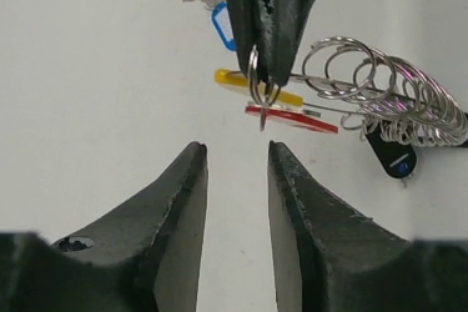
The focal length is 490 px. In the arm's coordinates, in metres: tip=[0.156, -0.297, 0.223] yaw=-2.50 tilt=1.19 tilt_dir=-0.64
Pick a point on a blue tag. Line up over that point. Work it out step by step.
Blue tag: pixel (217, 16)
Going straight down, the gripper lands at: (428, 179)
Offset right in the picture: about -0.167 m
Offset up in the picture: about 0.144 m
Picture right, in the arm's axes = (cos(yaw), sin(yaw)) = (cos(-2.50), sin(-2.50)) = (-0.801, -0.598)
Picture up, in the arm's axes = (-sin(yaw), cos(yaw)) = (0.598, -0.801)
Move = offset right * picture right + offset up * picture up = -0.167 * (-0.801, -0.598) + 0.144 * (0.598, -0.801) = (0.220, -0.015) m
Target = tip + move = (0.156, -0.297) + (0.220, -0.015) = (0.376, -0.312) m
Distance to move = sqrt(0.220^2 + (-0.015)^2) = 0.221 m
Lined up to begin with (within 0.02 m)? 0.221 >= 0.02, so no
